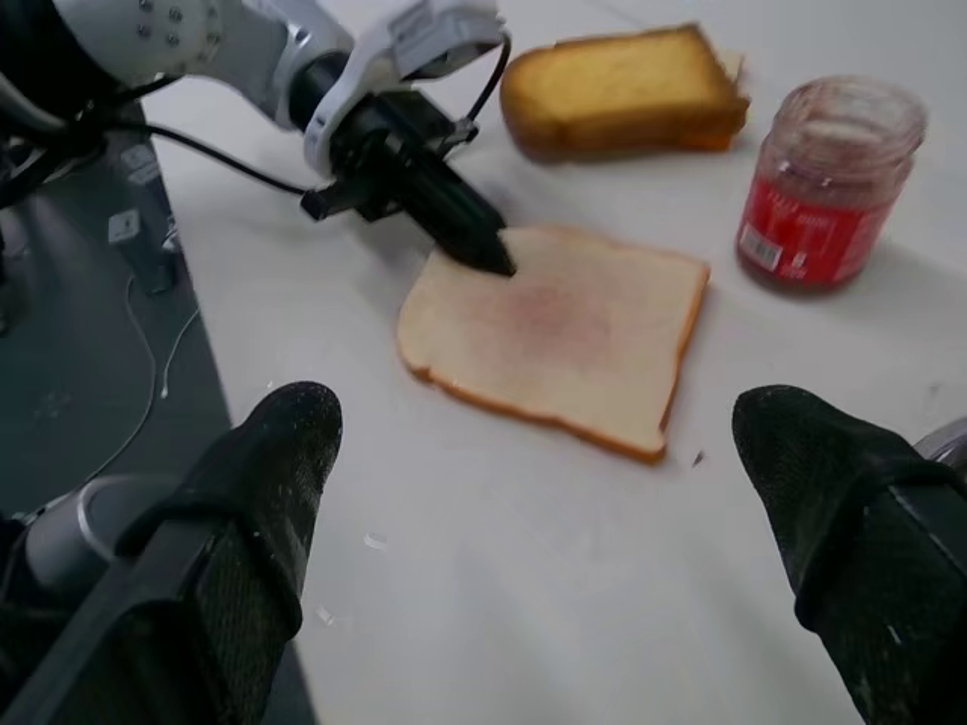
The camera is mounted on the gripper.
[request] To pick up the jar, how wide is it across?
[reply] 59 mm
